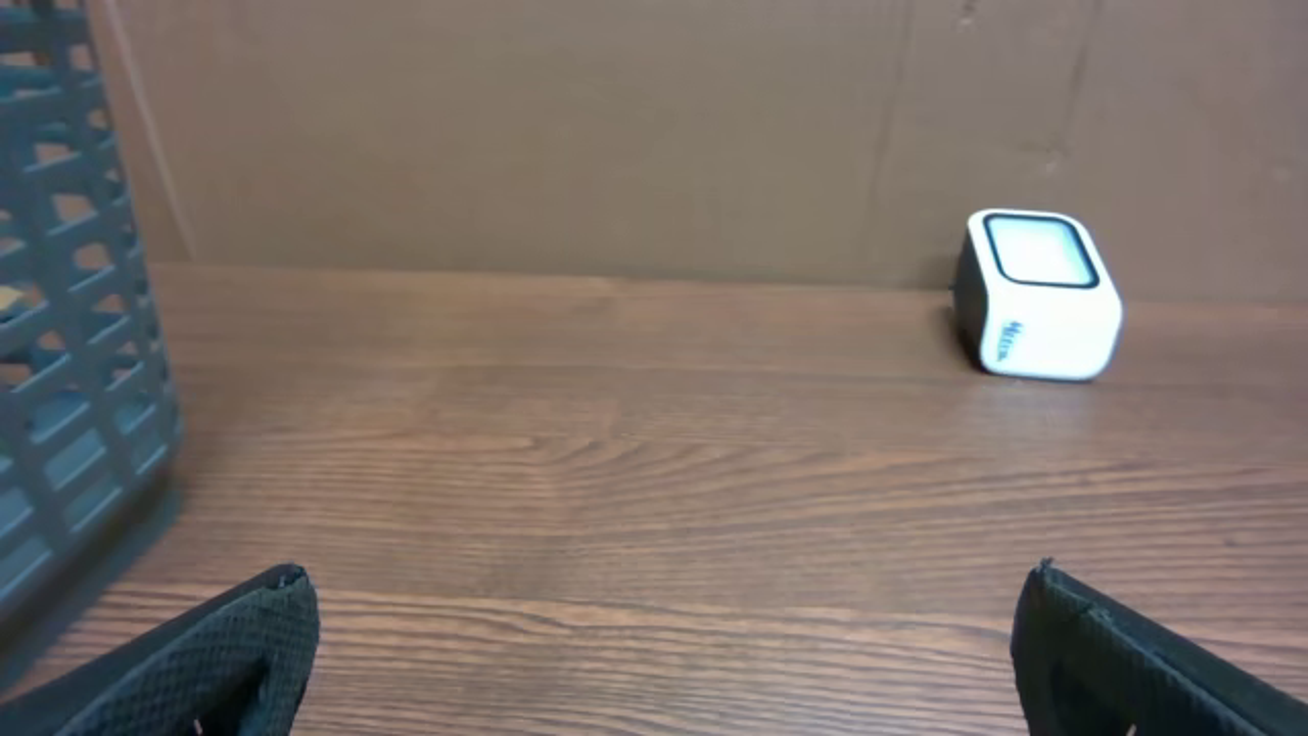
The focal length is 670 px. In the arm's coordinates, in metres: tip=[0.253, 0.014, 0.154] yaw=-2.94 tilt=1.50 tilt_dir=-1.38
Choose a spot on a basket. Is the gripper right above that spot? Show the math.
Basket: at (88, 399)
Going straight down, the gripper lands: below the picture
Offset right in the picture ~ -0.223 m
Offset up in the picture ~ 0.155 m
Picture right, in the arm's axes = (cos(yaw), sin(yaw)) = (cos(-2.94), sin(-2.94)) = (-0.980, -0.200)
Picture up, in the arm's axes = (-sin(yaw), cos(yaw)) = (0.200, -0.980)
Move = offset right * picture right + offset up * picture up = -0.223 * (-0.980, -0.200) + 0.155 * (0.200, -0.980) = (0.250, -0.107) m
New position = tip + move = (0.253, 0.014) + (0.250, -0.107) = (0.503, -0.093) m
Length of the move = sqrt(0.250**2 + (-0.107)**2) = 0.272 m
Lined up (within 0.02 m)? 0.272 >= 0.02, so no
